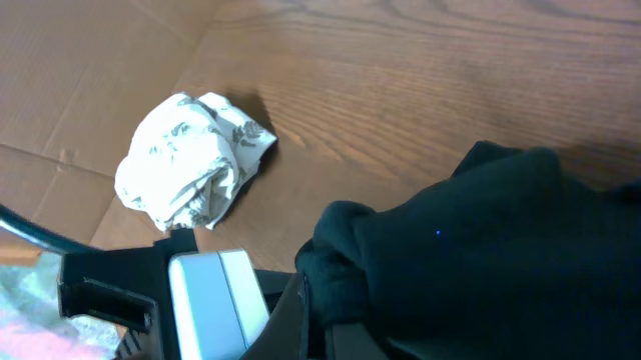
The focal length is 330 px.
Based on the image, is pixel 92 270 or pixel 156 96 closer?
pixel 92 270

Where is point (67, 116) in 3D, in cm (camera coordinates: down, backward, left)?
(-12.9, -67.0, 52.1)

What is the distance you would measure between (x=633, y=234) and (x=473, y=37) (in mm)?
259

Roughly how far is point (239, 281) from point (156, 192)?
41.0cm

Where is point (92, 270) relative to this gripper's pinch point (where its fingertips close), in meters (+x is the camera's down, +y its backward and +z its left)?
(-0.006, -0.005, 0.070)

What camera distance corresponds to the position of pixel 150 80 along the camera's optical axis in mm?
756

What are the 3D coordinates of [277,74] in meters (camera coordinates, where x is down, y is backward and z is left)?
(-0.183, -0.571, 0.070)

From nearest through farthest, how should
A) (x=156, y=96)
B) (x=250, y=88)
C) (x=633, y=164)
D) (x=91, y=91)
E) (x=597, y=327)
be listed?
(x=597, y=327), (x=633, y=164), (x=250, y=88), (x=91, y=91), (x=156, y=96)

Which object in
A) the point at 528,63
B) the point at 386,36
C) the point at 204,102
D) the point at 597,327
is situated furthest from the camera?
the point at 204,102

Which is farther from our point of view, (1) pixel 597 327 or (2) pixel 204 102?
(2) pixel 204 102

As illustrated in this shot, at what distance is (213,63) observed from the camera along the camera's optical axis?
2.377ft

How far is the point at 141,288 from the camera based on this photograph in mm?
95

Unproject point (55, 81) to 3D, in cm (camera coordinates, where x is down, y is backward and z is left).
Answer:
(-19.3, -63.8, 52.0)

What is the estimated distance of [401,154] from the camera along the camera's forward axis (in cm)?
37.9

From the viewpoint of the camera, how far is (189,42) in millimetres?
787

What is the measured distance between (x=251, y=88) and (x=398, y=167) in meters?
0.349

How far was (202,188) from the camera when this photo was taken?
1.486 feet

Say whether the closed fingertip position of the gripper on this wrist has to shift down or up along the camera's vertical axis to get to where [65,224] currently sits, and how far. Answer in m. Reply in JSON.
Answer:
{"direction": "down", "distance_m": 0.071}

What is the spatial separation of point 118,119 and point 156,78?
0.422ft

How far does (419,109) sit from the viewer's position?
0.385m

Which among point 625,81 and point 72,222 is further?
point 72,222

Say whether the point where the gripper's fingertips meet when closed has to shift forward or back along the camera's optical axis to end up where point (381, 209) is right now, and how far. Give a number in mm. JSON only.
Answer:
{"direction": "forward", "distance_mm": 276}

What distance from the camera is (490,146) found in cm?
31.5

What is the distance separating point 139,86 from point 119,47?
0.088 metres

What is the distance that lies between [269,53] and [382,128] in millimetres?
315

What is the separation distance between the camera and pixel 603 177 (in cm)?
26.5

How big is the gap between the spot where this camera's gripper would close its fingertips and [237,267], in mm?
27
